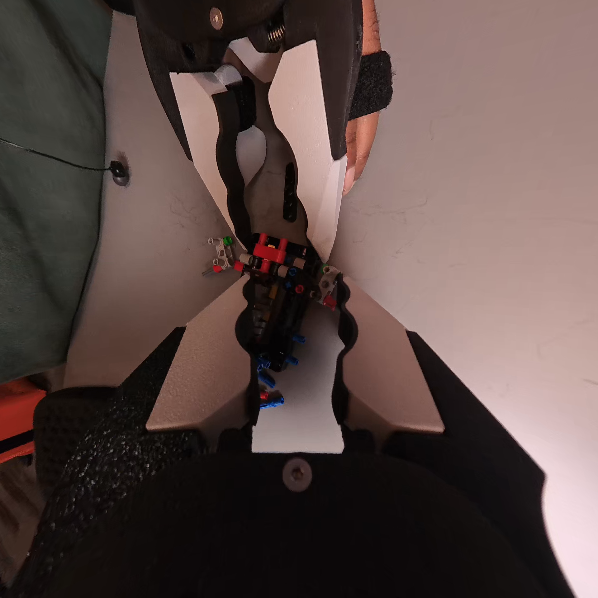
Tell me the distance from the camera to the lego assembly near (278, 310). Close to 6 inches.
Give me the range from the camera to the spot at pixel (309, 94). 4 inches.
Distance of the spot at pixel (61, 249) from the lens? It's about 10 inches away.
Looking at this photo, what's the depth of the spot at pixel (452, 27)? Looks like 6 inches.
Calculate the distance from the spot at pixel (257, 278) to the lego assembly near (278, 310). I'd say 1 inch.
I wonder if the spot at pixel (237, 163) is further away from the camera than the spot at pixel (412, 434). yes
